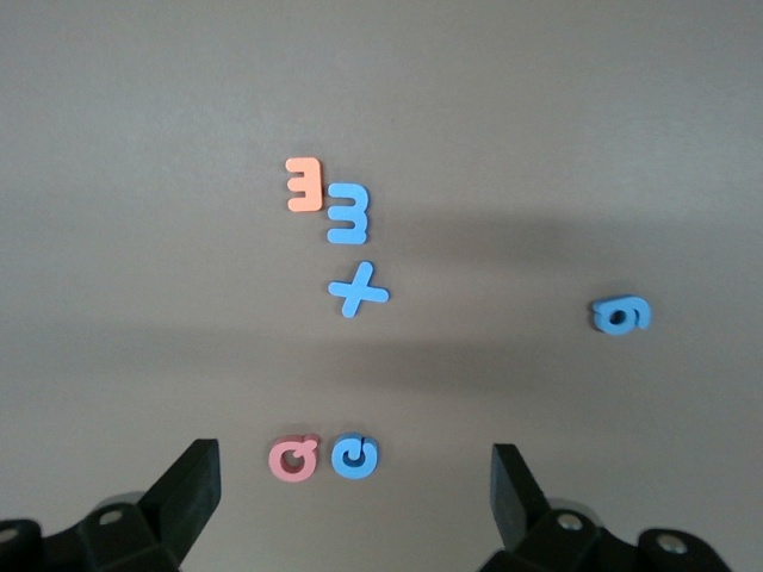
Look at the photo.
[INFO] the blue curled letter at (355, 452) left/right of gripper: left
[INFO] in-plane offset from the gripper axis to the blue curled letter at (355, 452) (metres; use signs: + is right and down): [-0.010, 0.064]
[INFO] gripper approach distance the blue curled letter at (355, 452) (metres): 0.152
